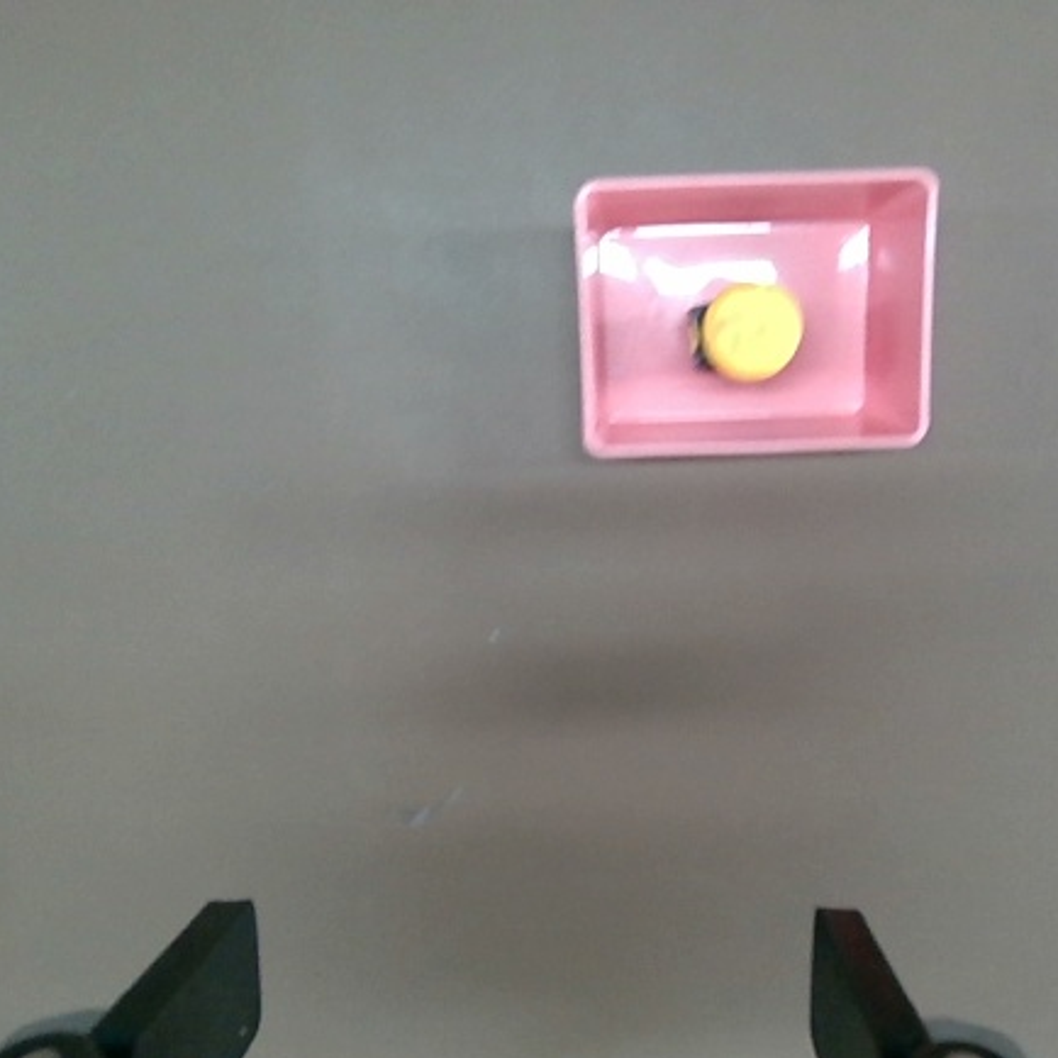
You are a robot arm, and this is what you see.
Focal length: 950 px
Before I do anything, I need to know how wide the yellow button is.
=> around 1.6 inches
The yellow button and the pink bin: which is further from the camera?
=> the pink bin
